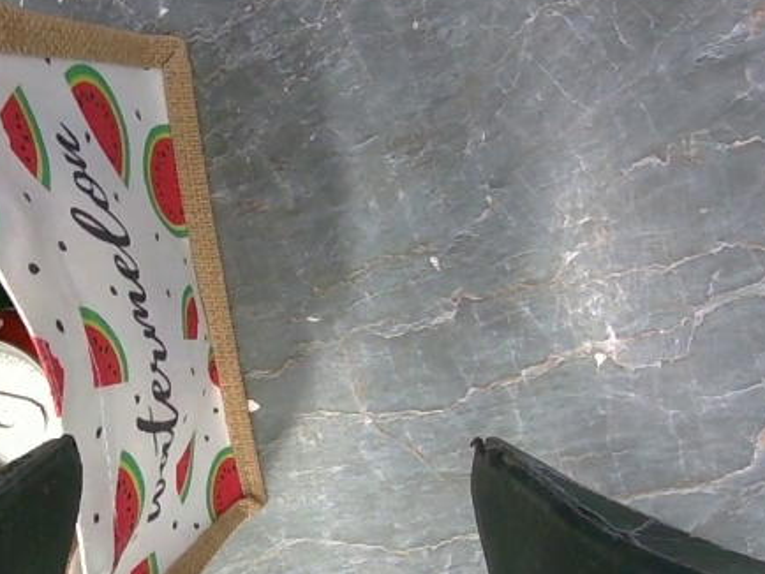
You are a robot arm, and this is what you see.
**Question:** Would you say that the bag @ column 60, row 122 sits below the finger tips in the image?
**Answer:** No.

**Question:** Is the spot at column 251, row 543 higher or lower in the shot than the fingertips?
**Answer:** The spot at column 251, row 543 is lower in the shot.

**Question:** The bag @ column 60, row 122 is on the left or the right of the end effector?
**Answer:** Should be left.

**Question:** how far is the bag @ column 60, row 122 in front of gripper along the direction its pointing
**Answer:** Approx. 127 millimeters.

